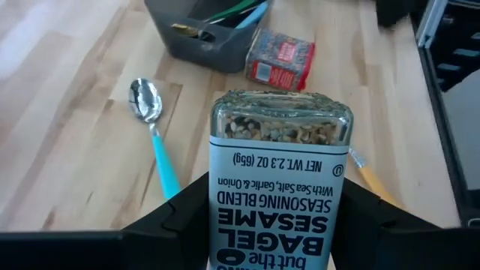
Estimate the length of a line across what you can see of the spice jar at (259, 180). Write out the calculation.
Actual size: about 3.9 cm
Edges: (209, 179), (342, 182)
Apparent size = sqrt((342 - 209)^2 + (182 - 179)^2) = 133 px
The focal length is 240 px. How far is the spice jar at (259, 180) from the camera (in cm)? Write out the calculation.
Depth = focal length * actual size / apparent size = 240 * 3.9 / 133 = 7.0 cm
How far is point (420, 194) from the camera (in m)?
0.291
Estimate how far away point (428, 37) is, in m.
0.414
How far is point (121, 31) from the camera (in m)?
0.369
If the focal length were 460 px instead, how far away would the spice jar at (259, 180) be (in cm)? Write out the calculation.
Depth = focal length * actual size / apparent size = 460 * 3.9 / 133 = 13.5 cm
